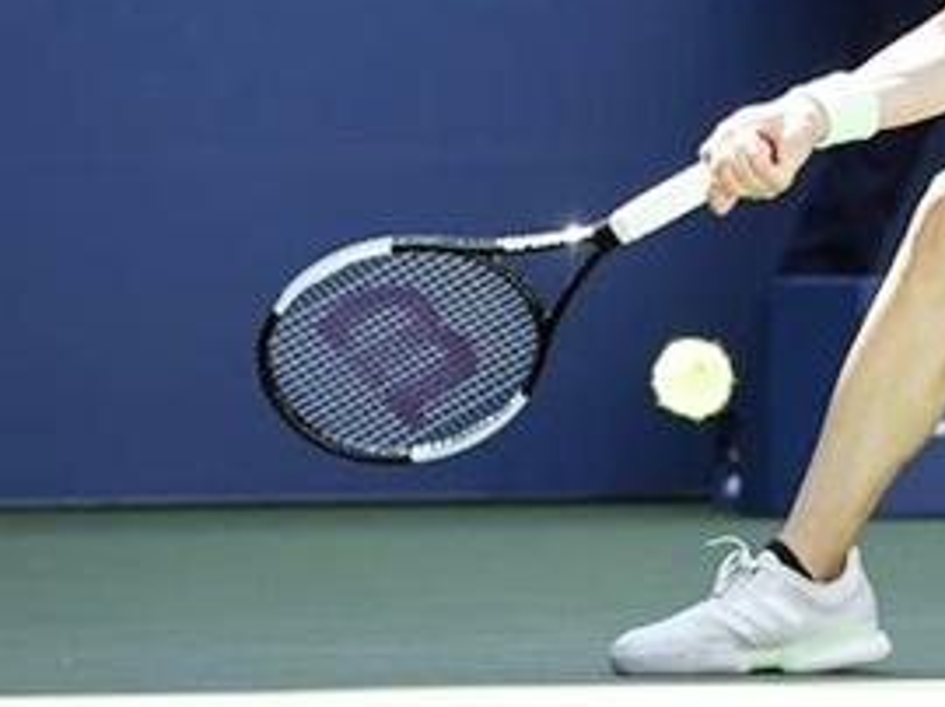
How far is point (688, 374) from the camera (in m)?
15.93
